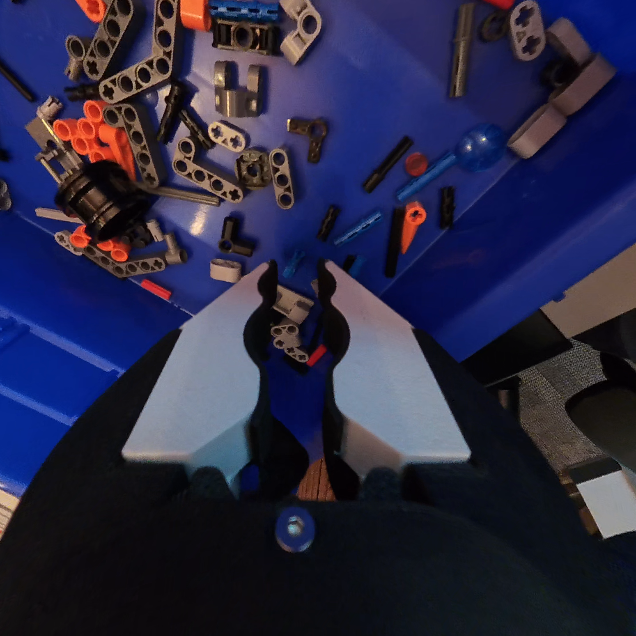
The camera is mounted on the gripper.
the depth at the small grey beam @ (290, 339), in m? 0.181 m
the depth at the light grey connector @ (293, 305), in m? 0.164 m
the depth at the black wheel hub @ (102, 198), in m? 0.123 m
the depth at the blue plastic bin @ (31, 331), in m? 0.135 m
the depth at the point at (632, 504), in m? 1.323 m
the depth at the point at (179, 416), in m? 0.070 m
